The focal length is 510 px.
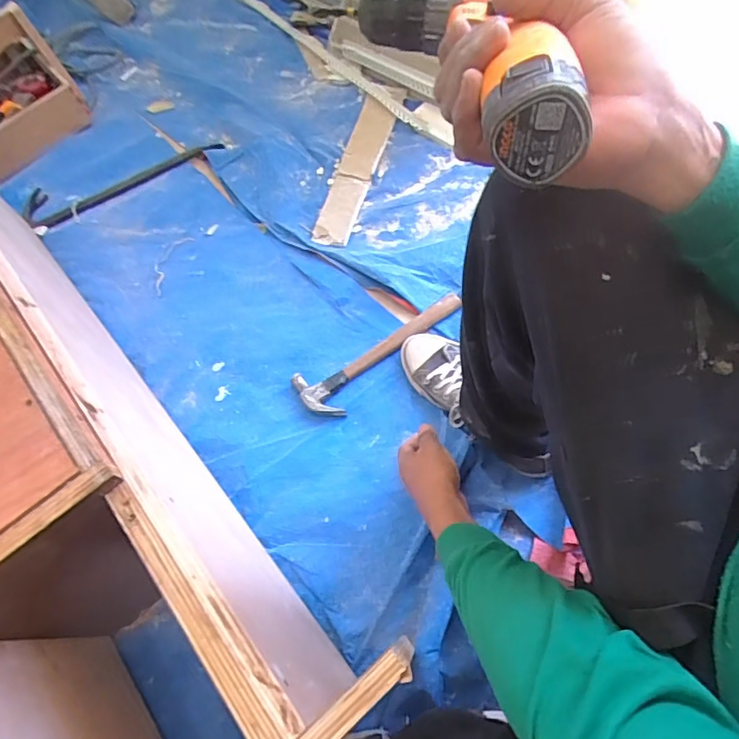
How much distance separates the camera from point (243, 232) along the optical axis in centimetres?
99.5

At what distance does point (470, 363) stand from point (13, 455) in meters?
0.46

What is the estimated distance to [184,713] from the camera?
25.46 inches

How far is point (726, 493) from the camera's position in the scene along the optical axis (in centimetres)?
32.8

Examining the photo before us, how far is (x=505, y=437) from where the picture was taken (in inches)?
24.99

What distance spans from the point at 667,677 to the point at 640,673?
0.043ft

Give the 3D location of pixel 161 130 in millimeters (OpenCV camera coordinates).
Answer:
(-464, -531, 1139)

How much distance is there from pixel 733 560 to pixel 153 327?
884 millimetres

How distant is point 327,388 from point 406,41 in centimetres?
54.3

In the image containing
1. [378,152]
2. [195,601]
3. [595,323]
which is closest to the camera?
[595,323]

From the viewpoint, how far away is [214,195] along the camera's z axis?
1028mm

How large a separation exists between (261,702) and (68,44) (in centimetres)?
153.6

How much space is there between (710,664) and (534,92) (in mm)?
340

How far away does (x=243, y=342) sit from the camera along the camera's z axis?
0.90 meters

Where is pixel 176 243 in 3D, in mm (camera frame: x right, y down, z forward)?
(-376, -247, 999)

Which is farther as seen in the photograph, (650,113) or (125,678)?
(125,678)

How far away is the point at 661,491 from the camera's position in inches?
13.10

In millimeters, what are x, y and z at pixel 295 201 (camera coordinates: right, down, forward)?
(-146, -334, 1014)

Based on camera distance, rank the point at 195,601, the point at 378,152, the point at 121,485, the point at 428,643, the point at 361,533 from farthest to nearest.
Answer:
the point at 378,152 > the point at 361,533 > the point at 428,643 > the point at 121,485 > the point at 195,601

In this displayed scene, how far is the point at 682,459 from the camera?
332 mm

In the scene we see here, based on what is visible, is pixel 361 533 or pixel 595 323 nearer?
pixel 595 323

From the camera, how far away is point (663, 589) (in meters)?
0.33

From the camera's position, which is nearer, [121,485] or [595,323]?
[595,323]
